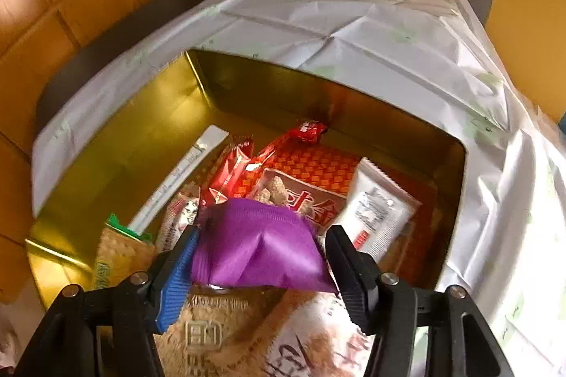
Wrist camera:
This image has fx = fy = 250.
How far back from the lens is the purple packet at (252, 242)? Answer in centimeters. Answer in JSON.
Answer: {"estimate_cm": 9.4}
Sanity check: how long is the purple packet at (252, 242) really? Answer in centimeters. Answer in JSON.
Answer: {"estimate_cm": 5.3}
